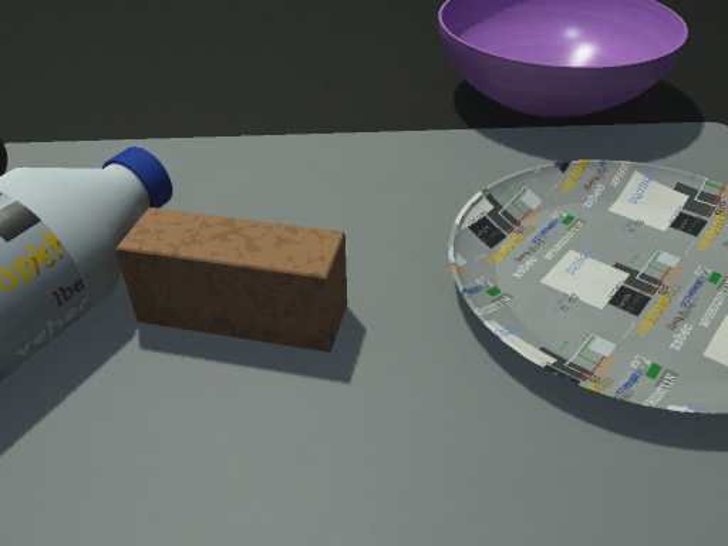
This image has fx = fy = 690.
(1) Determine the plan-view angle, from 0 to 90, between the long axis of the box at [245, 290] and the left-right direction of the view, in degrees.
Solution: ~13 degrees.
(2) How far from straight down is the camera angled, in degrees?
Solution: ~50 degrees.
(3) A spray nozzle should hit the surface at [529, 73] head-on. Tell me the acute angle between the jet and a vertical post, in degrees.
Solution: ~83 degrees.
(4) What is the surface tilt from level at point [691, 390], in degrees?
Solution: ~22 degrees.
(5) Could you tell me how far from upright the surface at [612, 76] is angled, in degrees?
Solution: ~7 degrees.
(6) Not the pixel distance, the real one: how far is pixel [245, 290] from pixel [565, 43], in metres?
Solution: ~0.326 m.
